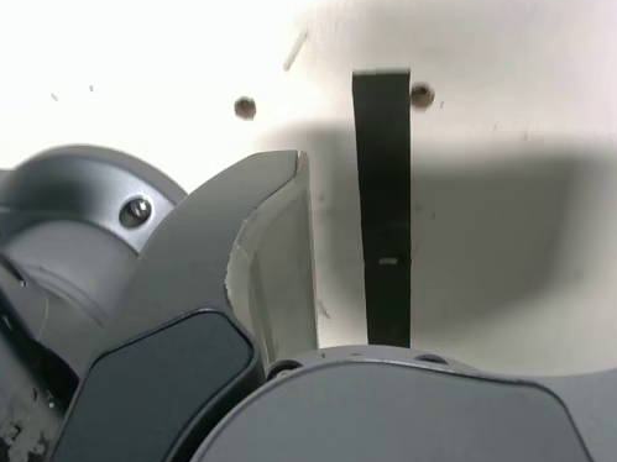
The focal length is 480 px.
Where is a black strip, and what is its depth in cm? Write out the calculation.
Position in the image: (382, 110)
Edges: (361, 209), (409, 209)
Size in pixels = 409 - 361 = 48 px
True size ~ 1.9 cm
Distance from the camera = focal length * true size / size in pixels = 480 * 1.9 / 48 = 19.0 cm
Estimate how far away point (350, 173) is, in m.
0.188
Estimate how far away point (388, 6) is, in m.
0.157
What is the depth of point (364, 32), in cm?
16.2
